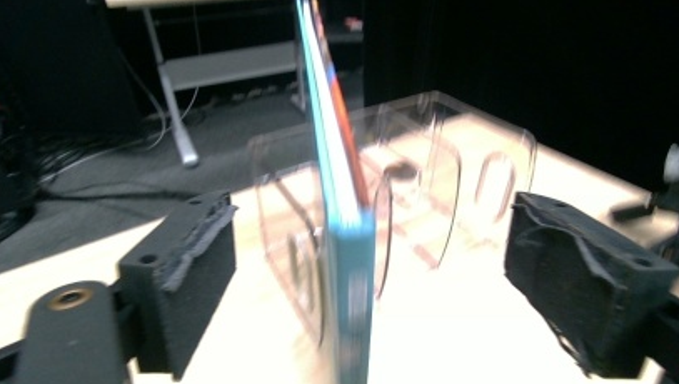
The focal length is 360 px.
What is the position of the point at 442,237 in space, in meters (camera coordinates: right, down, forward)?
(0.126, 0.056, 0.440)

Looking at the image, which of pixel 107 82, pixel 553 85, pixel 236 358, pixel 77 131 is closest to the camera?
pixel 236 358

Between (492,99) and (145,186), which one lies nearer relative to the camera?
(492,99)

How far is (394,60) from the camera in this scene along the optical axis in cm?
161.4

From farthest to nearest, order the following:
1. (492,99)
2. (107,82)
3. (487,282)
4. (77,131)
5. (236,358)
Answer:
(77,131) > (107,82) > (492,99) > (487,282) > (236,358)

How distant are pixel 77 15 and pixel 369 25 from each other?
116.3cm

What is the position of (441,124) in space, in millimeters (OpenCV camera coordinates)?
(122, -81, 434)

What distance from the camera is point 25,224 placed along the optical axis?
1.351 metres

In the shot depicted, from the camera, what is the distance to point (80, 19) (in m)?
1.404

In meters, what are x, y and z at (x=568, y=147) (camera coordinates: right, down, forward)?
(0.749, -0.145, 1.181)

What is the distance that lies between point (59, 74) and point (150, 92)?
420 millimetres

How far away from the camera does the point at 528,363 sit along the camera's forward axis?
1.028 feet

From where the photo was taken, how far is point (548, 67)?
46.01 inches

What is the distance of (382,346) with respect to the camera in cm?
32.5

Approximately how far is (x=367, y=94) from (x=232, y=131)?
2.600ft

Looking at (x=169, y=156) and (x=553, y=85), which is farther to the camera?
(x=169, y=156)

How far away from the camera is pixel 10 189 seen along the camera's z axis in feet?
4.229

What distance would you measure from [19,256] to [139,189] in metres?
0.463

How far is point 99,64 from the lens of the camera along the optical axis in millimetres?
1514

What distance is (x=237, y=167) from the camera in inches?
66.74

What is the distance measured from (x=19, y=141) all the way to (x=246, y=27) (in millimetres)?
1200

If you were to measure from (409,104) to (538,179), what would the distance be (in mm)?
269

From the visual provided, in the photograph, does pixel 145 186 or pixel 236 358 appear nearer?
pixel 236 358
